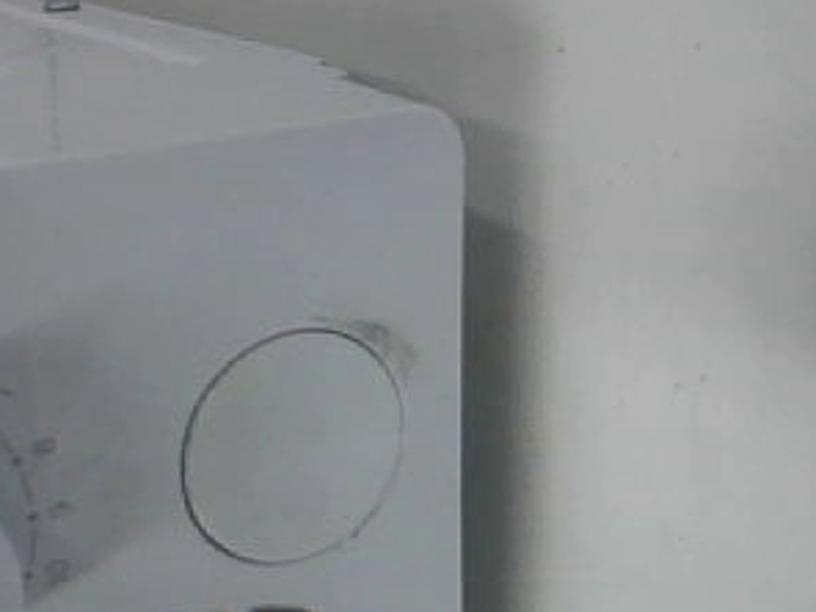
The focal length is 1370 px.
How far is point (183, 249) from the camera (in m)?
0.18
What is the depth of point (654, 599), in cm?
19.2
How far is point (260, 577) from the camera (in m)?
0.20
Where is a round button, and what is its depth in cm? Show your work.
Location: (290, 447)
Opposite edges: (292, 329), (292, 561)
Span in pixels = 561 - 329 = 232 px
Real span ≈ 3.5 cm
Depth = focal length × real span / span in pixels = 1370 × 3.5 / 232 = 20.7 cm
